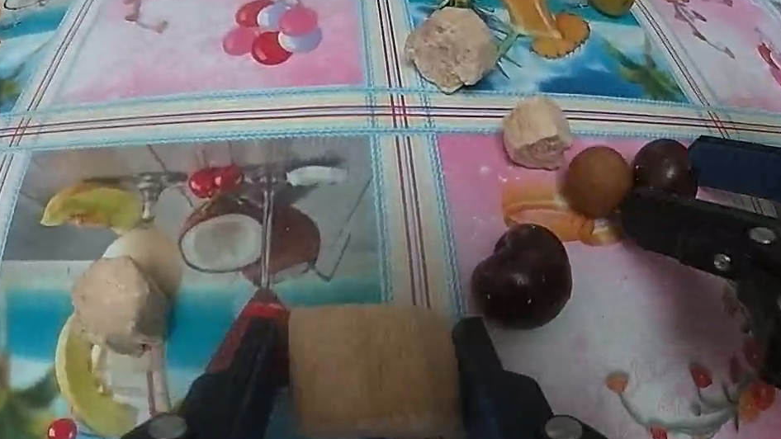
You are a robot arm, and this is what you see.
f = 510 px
Does nudging the tan block at (376,371) toward the right edge of the picture mean closing in on the dark plum sideways?
yes
Would the dark plum appear on the right or left if this photo were shown mirrored?
left
